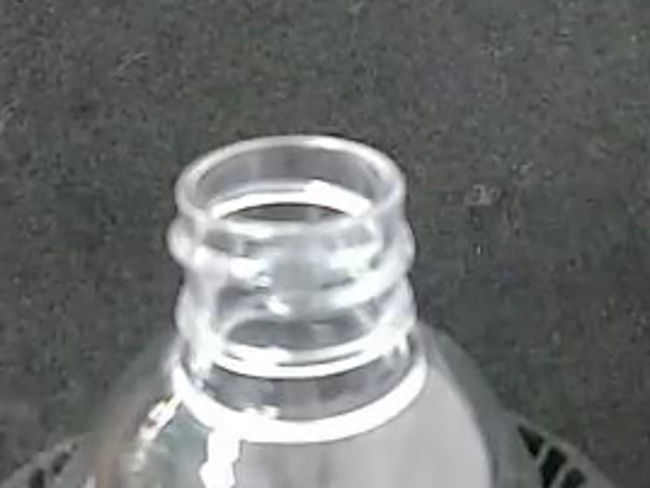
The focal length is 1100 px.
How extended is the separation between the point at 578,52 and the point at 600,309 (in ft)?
0.177

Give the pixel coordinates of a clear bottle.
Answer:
[294,484]

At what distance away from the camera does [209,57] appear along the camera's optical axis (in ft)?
0.748

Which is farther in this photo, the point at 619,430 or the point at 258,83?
the point at 258,83

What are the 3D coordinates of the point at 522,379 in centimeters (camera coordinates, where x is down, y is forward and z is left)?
(2.5, 19.8, -3.6)

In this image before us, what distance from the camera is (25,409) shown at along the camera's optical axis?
201 millimetres

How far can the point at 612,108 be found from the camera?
21.9cm

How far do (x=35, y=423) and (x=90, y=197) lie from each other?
0.151ft

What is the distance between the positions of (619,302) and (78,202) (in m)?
0.105

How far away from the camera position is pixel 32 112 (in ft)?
0.738

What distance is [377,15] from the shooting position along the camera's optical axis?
0.754 feet

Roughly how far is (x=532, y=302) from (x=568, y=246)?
0.043ft

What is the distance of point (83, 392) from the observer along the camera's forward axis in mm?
201

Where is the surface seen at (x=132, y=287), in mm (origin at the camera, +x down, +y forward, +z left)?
(8, 209, 37)

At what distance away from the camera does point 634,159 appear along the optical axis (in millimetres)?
214

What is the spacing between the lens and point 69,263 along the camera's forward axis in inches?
8.34
